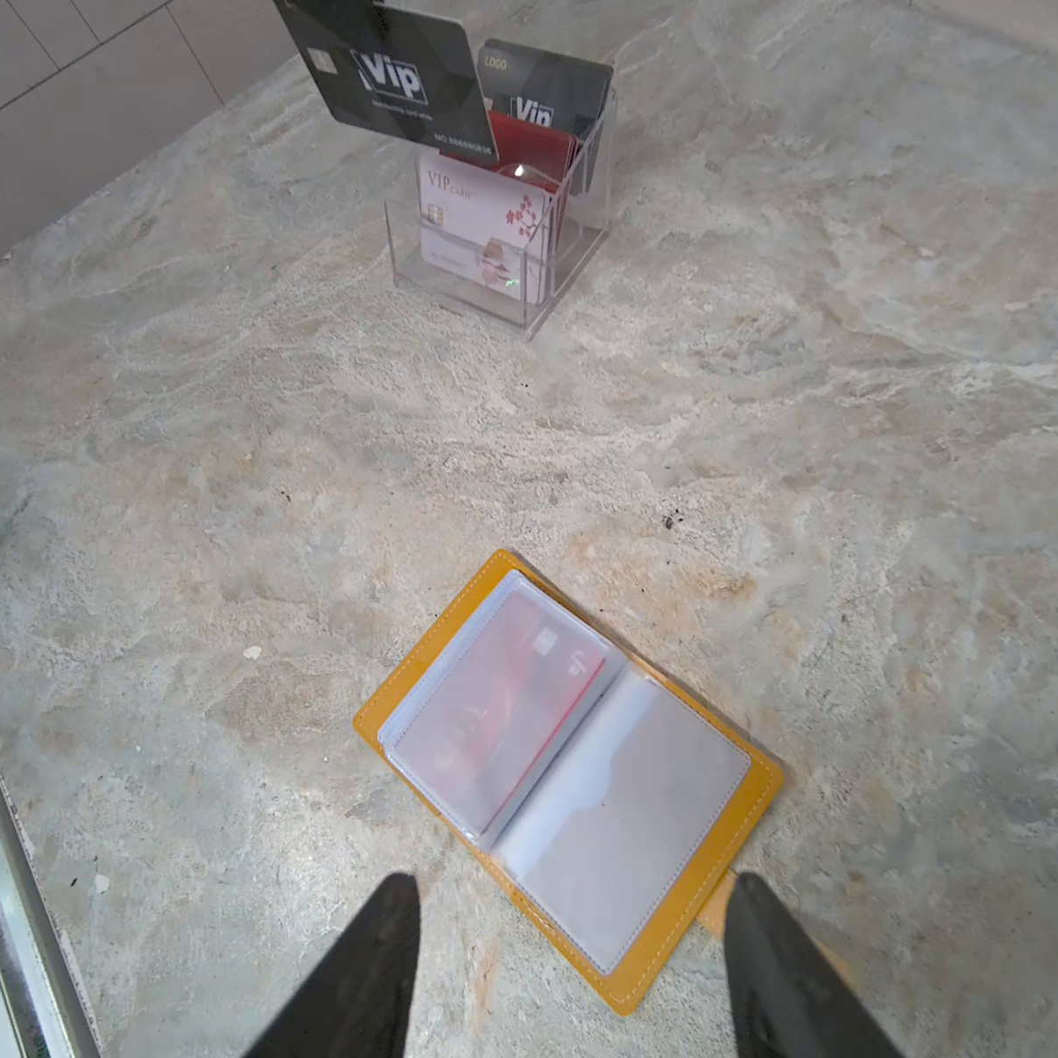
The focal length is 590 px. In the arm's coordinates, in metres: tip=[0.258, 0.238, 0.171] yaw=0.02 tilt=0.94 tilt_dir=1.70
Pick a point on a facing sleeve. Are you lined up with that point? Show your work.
Facing sleeve: at (640, 804)
Spot straight below the gripper: (609, 899)
Offset right in the picture: about 0.015 m
Offset up in the picture: about 0.032 m
Picture right, in the arm's axes = (cos(yaw), sin(yaw)) = (cos(0.02), sin(0.02)) = (1.000, 0.020)
Picture up, in the arm's axes = (-sin(yaw), cos(yaw)) = (-0.020, 1.000)
Move = offset right * picture right + offset up * picture up = 0.015 * (1.000, 0.020) + 0.032 * (-0.020, 1.000) = (0.014, 0.032) m
Goal = tip + move = (0.258, 0.238) + (0.014, 0.032) = (0.272, 0.270) m
Length of the move = sqrt(0.014^2 + 0.032^2) = 0.035 m
Lined up (within 0.02 m)? 0.035 >= 0.02, so no
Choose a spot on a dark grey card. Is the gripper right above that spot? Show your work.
Dark grey card: at (384, 72)
Spot straight below the gripper: (609, 899)
Offset right in the picture: about -0.073 m
Offset up in the picture: about 0.289 m
Picture right, in the arm's axes = (cos(yaw), sin(yaw)) = (cos(0.02), sin(0.02)) = (1.000, 0.020)
Picture up, in the arm's axes = (-sin(yaw), cos(yaw)) = (-0.020, 1.000)
Move = offset right * picture right + offset up * picture up = -0.073 * (1.000, 0.020) + 0.289 * (-0.020, 1.000) = (-0.079, 0.288) m
Goal = tip + move = (0.258, 0.238) + (-0.079, 0.288) = (0.179, 0.526) m
Length of the move = sqrt((-0.079)^2 + 0.288^2) = 0.299 m
Lined up (within 0.02 m)? 0.299 >= 0.02, so no
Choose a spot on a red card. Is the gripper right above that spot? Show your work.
Red card: at (521, 707)
Spot straight below the gripper: (609, 899)
Offset right in the picture: about -0.035 m
Offset up in the picture: about 0.069 m
Picture right, in the arm's axes = (cos(yaw), sin(yaw)) = (cos(0.02), sin(0.02)) = (1.000, 0.020)
Picture up, in the arm's axes = (-sin(yaw), cos(yaw)) = (-0.020, 1.000)
Move = offset right * picture right + offset up * picture up = -0.035 * (1.000, 0.020) + 0.069 * (-0.020, 1.000) = (-0.036, 0.068) m
Goal = tip + move = (0.258, 0.238) + (-0.036, 0.068) = (0.222, 0.306) m
Length of the move = sqrt((-0.036)^2 + 0.068^2) = 0.077 m
Lined up (within 0.02 m)? 0.077 >= 0.02, so no
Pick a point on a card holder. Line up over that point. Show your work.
Card holder: at (468, 610)
Spot straight below the gripper: (609, 899)
Offset right in the picture: about -0.062 m
Offset up in the picture: about 0.114 m
Picture right, in the arm's axes = (cos(yaw), sin(yaw)) = (cos(0.02), sin(0.02)) = (1.000, 0.020)
Picture up, in the arm's axes = (-sin(yaw), cos(yaw)) = (-0.020, 1.000)
Move = offset right * picture right + offset up * picture up = -0.062 * (1.000, 0.020) + 0.114 * (-0.020, 1.000) = (-0.064, 0.113) m
Goal = tip + move = (0.258, 0.238) + (-0.064, 0.113) = (0.194, 0.351) m
Length of the move = sqrt((-0.064)^2 + 0.113^2) = 0.130 m
Lined up before the move (within 0.02 m)? 0.130 >= 0.02, so no
